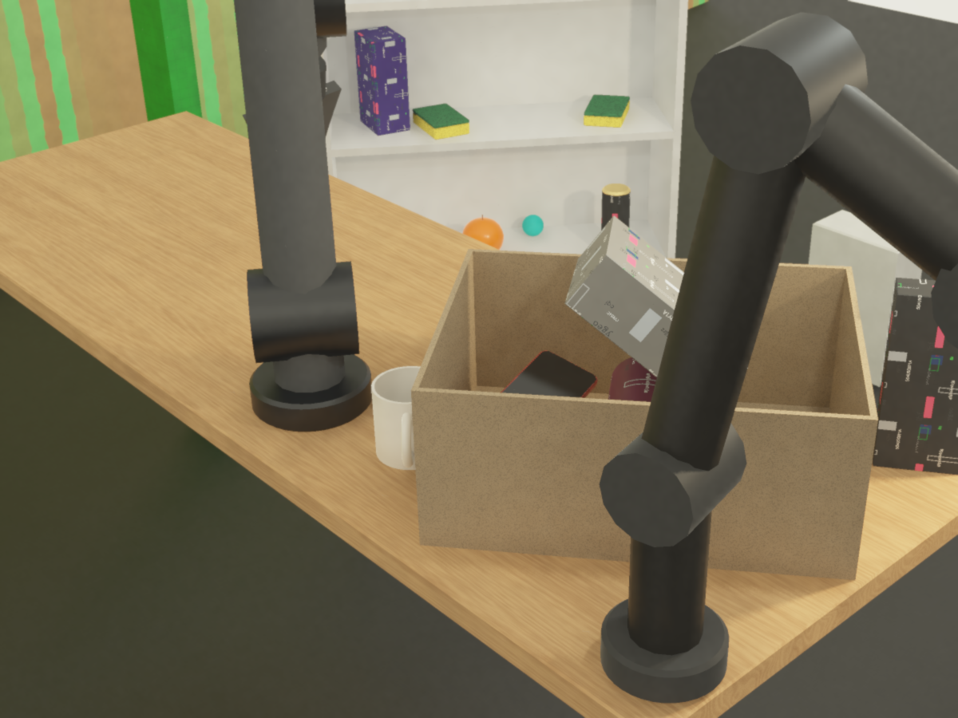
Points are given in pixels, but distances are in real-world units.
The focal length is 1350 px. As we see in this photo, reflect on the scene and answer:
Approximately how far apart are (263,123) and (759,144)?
658 millimetres

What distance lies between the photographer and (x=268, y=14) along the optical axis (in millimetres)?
1308

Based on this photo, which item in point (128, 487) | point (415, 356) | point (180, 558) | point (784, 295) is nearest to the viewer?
point (784, 295)

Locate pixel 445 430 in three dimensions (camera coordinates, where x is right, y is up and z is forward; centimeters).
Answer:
(-3.0, -6.4, 121.0)

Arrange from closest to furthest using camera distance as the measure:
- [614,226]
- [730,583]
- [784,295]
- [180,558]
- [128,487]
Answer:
1. [730,583]
2. [614,226]
3. [784,295]
4. [180,558]
5. [128,487]

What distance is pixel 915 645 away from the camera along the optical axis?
2377mm

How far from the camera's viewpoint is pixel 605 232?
1.32 metres

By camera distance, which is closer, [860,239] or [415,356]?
[415,356]

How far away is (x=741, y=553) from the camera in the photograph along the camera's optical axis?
4.012 feet

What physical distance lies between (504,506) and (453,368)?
0.19 metres

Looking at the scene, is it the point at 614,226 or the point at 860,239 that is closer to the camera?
the point at 614,226

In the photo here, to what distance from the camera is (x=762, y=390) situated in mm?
1472

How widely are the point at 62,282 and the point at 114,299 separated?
0.326 ft

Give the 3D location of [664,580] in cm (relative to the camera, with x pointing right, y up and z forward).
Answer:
(14.4, -17.2, 105.1)

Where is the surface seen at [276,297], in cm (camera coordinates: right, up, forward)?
(-21.0, 6.3, 140.6)

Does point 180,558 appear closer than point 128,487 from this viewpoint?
Yes

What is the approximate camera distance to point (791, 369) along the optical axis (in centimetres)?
145.4

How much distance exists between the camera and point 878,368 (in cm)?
312.2

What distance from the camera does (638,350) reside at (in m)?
1.19

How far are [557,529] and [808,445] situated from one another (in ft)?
0.79

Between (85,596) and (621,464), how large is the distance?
180.0 centimetres

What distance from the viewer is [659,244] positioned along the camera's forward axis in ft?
8.58

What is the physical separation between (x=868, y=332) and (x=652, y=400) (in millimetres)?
2250
